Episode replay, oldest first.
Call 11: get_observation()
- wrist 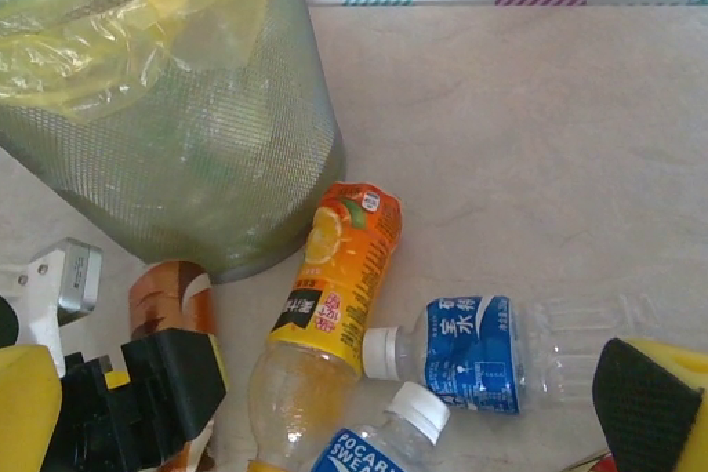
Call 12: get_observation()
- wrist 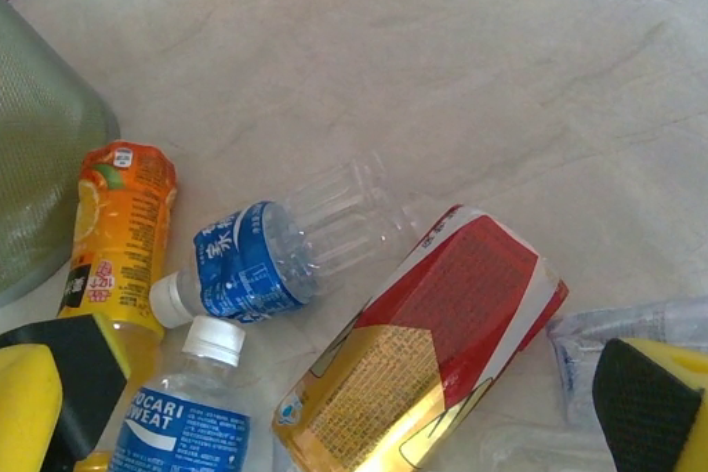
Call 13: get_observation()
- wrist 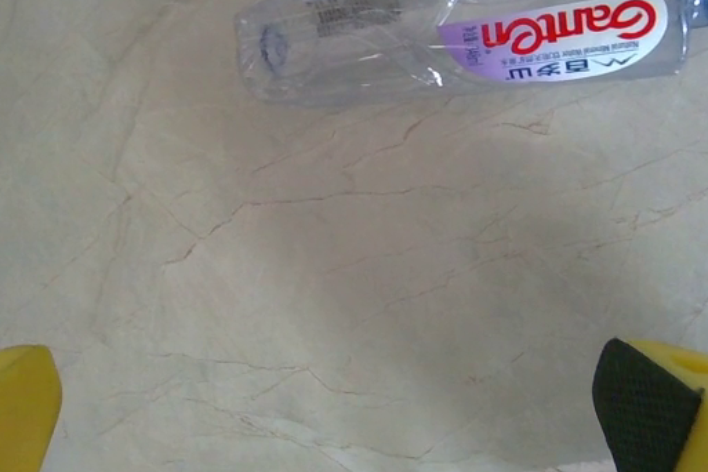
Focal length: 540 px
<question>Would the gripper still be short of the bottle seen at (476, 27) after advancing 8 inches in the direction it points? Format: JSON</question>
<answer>{"value": false}</answer>
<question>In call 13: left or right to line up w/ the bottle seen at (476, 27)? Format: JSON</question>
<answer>{"value": "right"}</answer>
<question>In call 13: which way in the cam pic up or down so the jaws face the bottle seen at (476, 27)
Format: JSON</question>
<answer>{"value": "up"}</answer>
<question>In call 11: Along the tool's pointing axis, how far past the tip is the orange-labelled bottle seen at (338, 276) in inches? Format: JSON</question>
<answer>{"value_in": 8.2}</answer>
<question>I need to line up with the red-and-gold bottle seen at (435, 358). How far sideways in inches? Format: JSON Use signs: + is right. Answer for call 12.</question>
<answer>{"right_in": 1.9}</answer>
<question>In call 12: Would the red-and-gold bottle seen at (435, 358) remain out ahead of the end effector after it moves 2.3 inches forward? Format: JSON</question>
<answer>{"value": true}</answer>
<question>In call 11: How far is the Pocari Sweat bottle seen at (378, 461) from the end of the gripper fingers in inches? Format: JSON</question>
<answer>{"value_in": 8.2}</answer>
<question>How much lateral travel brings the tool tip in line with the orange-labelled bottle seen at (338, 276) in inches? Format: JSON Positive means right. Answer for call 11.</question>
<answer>{"right_in": 0.4}</answer>
